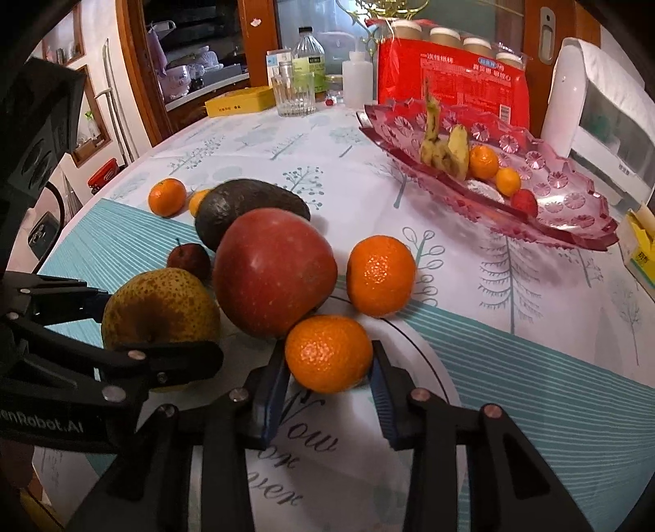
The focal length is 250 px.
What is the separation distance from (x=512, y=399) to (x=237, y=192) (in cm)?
21.7

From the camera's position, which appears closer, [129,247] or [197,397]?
[197,397]

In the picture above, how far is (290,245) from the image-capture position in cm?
10.0

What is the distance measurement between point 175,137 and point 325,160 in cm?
43.6

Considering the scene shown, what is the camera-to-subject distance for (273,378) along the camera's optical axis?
0.088 m

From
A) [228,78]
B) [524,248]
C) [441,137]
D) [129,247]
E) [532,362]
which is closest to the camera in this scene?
[532,362]

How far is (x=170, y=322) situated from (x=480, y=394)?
16.5cm

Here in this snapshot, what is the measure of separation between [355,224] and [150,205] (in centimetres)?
21.4

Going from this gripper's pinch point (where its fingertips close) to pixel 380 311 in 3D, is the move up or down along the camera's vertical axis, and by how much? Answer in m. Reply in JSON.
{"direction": "up", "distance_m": 0.021}

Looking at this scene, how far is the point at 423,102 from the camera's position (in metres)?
0.240

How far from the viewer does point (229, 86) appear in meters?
1.139

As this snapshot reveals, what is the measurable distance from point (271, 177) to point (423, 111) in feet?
0.679

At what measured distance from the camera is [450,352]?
0.428 feet

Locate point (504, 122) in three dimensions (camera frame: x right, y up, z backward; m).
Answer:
(0.238, 0.216, -0.224)

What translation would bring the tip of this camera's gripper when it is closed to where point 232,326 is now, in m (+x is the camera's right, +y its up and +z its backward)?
(-0.061, 0.008, -0.018)

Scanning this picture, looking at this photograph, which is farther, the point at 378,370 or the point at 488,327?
the point at 488,327

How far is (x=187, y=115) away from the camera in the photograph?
100.2 centimetres

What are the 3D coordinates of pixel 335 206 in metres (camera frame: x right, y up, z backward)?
(0.006, 0.065, -0.212)

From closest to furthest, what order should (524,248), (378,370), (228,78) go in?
(378,370) < (524,248) < (228,78)

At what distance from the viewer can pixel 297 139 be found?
313mm

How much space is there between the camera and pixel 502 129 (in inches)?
9.01

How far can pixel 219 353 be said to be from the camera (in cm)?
10.7

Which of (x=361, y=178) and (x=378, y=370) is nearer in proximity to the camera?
(x=378, y=370)

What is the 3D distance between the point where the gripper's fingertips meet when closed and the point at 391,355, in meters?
0.035

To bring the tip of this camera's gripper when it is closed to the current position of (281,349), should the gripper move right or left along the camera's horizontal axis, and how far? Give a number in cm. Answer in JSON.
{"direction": "left", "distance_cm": 2.2}

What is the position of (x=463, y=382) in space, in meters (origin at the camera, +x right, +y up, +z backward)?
(0.077, -0.057, -0.119)

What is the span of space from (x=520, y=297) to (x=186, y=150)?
0.507 metres
